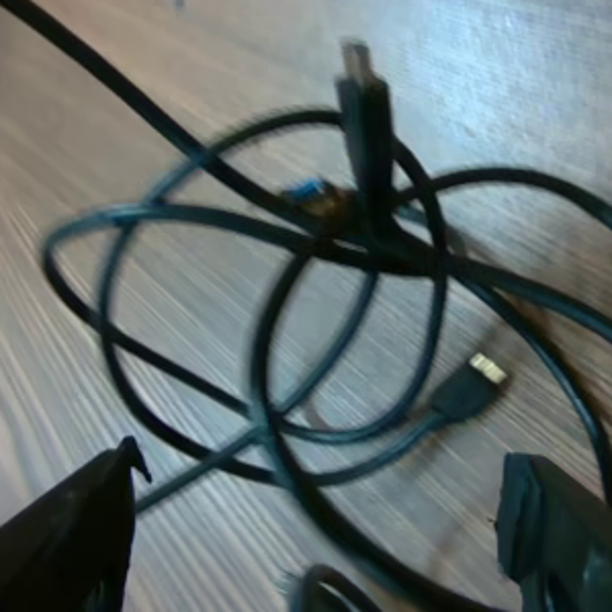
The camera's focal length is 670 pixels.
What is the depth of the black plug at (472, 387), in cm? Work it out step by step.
Actual size ≈ 2.7 cm
Edge pixels: (439, 415), (498, 367)
Size in pixels = √((498 - 439)² + (415 - 367)²) = 76 px
Distance = focal length · actual size / size in pixels = 670 · 2.7 / 76 = 23.8 cm
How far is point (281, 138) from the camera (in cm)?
31.5
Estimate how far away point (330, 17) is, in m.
0.305
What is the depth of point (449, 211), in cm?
25.3
